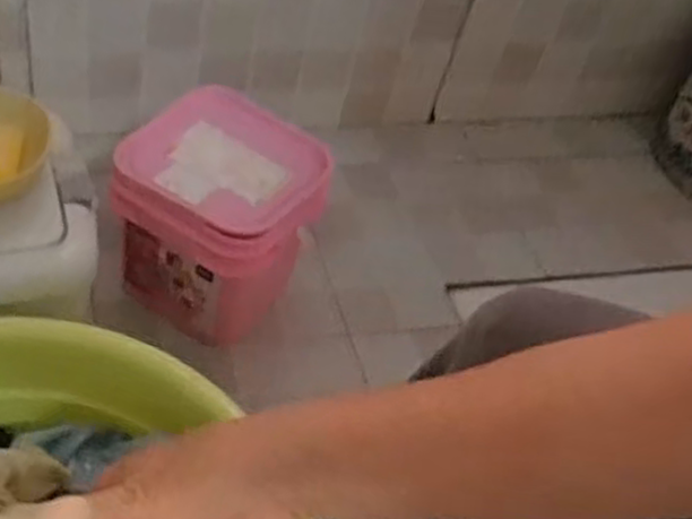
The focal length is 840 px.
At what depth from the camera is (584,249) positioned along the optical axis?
47.34 inches

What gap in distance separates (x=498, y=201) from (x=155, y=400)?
0.782 metres

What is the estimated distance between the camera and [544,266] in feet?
3.840

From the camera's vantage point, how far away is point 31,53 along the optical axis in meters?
1.037

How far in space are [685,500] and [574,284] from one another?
820 millimetres

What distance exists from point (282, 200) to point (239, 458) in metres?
0.522

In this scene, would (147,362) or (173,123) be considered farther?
(173,123)

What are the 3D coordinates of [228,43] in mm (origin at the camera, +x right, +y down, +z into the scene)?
(-162, -287, 1121)

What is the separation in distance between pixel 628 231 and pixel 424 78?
35.1 centimetres

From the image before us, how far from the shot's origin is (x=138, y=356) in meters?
0.544

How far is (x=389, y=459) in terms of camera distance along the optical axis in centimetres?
36.9

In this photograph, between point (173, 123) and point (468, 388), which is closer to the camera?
point (468, 388)

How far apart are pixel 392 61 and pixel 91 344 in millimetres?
788

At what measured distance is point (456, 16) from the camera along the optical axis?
3.933 feet

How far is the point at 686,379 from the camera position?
0.359 meters

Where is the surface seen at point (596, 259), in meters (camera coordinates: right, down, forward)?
(0.322, 0.003, 1.197)

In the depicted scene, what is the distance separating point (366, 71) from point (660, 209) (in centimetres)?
45.8

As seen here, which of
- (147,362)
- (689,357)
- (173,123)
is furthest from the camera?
(173,123)

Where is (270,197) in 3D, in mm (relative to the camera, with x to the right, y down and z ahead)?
(-82, -63, 866)

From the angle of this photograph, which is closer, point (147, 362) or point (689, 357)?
point (689, 357)

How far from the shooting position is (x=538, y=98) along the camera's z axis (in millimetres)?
1332

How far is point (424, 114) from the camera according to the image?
49.69 inches

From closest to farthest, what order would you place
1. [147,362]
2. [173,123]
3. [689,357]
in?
[689,357]
[147,362]
[173,123]
